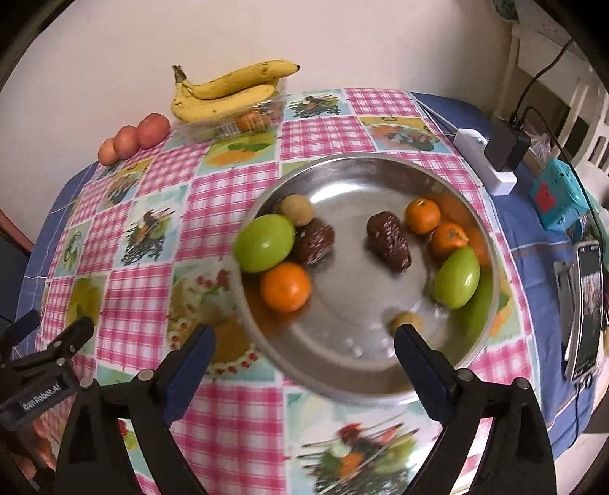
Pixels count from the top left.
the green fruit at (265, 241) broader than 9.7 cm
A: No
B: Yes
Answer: A: No
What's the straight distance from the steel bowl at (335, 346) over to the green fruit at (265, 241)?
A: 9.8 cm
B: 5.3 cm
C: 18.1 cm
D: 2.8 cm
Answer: A: 9.8 cm
